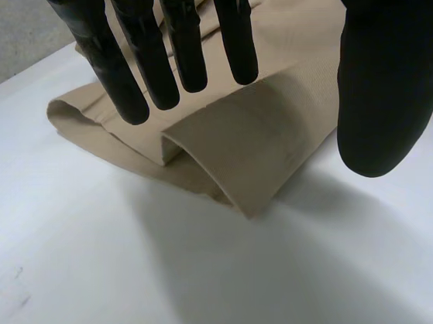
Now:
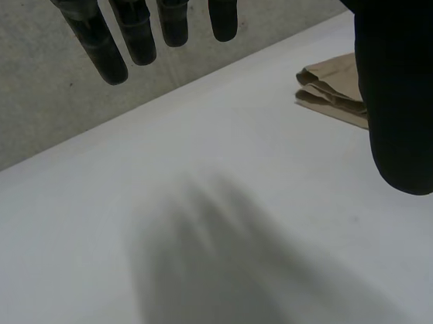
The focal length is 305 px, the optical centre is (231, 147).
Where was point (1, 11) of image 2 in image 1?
out of view
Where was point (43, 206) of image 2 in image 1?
out of view
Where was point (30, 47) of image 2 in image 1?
out of view
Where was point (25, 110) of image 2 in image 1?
out of view
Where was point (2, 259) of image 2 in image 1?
out of view
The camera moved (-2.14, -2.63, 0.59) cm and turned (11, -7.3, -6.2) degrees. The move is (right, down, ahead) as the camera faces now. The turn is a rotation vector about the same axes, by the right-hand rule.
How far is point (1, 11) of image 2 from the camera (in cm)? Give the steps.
Same point in image 1: out of view, so can't triangulate
Depth: about 54.7 cm
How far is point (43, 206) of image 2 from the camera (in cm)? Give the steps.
Same point in image 1: out of view, so can't triangulate
Depth: about 42.5 cm
